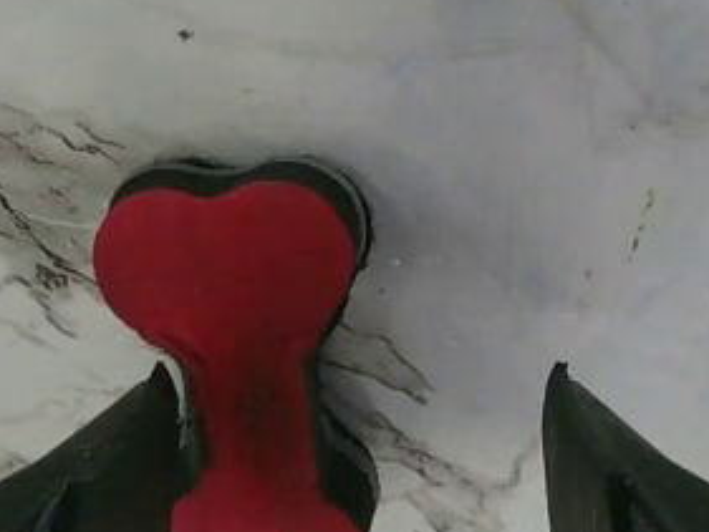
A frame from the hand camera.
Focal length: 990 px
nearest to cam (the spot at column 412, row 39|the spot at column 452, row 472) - the spot at column 412, row 39
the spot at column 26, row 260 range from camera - 16.4 cm
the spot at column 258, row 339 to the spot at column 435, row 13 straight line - 5.3 cm
